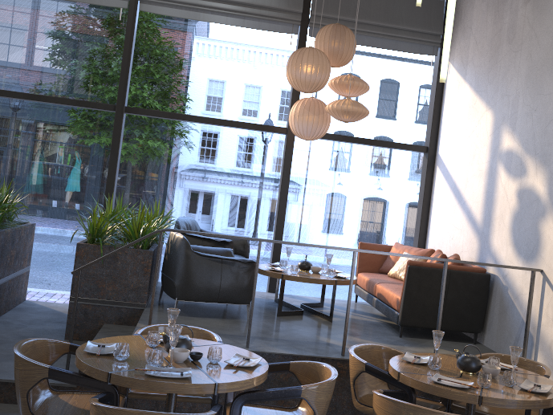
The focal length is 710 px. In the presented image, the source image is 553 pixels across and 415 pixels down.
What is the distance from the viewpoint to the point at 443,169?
858cm

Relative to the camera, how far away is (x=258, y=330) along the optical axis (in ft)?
20.9

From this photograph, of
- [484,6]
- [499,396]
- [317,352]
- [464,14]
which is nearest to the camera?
[499,396]

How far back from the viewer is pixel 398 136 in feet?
86.4

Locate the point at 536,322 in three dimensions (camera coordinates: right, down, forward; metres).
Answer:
(2.16, 0.95, 5.84)

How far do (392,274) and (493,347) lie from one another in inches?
69.4

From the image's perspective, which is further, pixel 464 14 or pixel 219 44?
pixel 219 44

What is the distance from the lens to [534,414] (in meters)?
5.02

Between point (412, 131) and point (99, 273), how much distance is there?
21035 mm

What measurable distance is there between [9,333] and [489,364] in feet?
14.4

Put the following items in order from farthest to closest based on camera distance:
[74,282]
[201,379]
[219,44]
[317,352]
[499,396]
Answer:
[219,44] → [74,282] → [317,352] → [499,396] → [201,379]

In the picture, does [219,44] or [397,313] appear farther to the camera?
[219,44]

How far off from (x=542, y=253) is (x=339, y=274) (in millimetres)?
2333

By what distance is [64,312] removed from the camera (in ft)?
26.3

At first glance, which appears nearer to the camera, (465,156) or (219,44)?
(465,156)

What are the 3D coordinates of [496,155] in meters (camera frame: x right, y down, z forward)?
(2.21, -0.52, 7.03)

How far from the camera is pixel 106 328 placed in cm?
659

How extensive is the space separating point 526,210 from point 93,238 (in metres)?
4.01

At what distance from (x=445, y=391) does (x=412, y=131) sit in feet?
75.4

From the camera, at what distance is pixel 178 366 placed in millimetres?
3992

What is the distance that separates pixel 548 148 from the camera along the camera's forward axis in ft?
19.5

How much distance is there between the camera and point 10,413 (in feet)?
17.0

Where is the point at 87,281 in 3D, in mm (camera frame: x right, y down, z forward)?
(-1750, 683, 6764)
